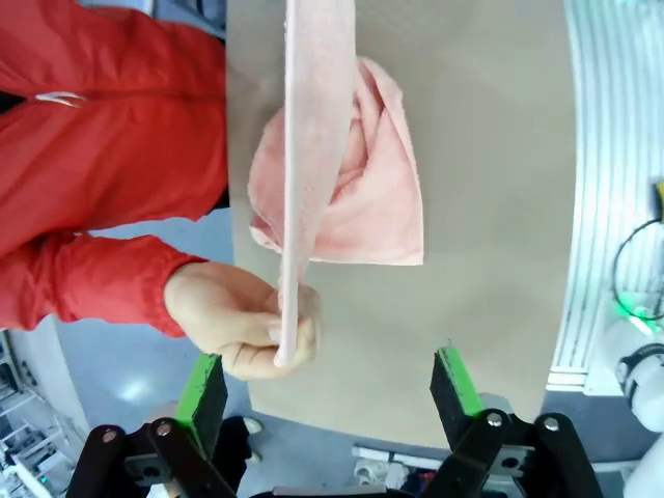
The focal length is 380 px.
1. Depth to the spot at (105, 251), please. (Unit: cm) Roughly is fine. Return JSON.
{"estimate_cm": 38}
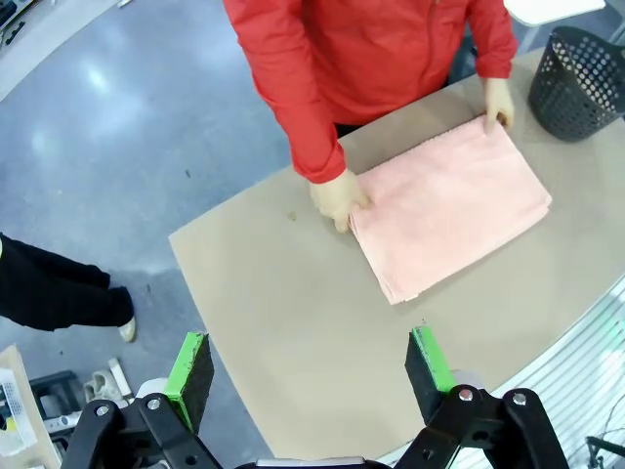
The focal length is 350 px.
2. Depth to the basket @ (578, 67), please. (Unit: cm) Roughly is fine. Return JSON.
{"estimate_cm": 64}
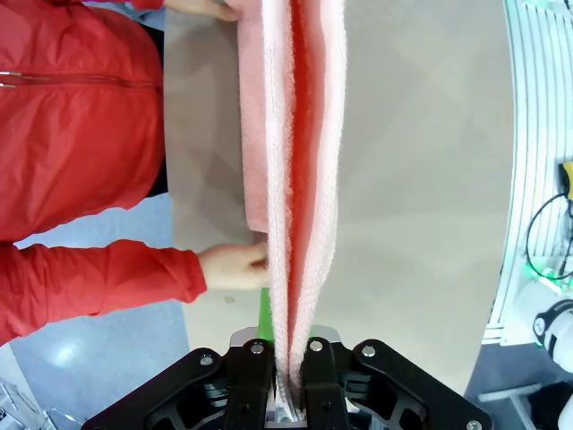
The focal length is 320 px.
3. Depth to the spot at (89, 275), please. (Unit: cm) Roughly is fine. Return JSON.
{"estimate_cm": 36}
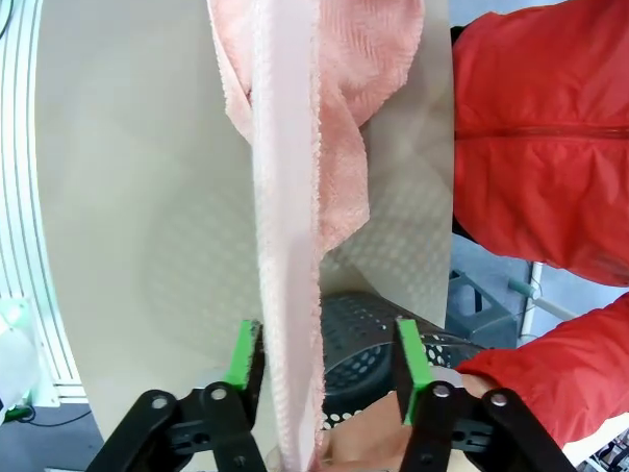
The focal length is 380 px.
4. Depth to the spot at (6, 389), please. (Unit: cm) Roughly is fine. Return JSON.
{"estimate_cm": 44}
